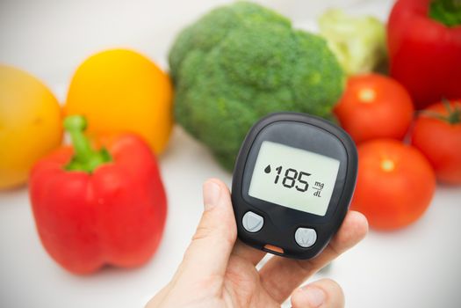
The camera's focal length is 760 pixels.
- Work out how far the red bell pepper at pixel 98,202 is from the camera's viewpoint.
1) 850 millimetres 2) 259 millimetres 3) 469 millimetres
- 3) 469 millimetres
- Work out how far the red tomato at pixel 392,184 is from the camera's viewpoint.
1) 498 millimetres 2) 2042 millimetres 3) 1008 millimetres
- 1) 498 millimetres
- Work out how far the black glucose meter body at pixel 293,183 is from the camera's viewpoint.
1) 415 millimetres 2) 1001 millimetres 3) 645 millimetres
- 1) 415 millimetres
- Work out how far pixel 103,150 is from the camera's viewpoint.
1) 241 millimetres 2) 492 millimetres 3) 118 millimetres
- 2) 492 millimetres
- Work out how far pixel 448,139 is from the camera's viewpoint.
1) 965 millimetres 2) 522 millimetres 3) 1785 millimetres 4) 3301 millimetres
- 2) 522 millimetres
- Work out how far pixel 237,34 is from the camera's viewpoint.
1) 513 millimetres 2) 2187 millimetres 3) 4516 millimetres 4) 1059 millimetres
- 1) 513 millimetres
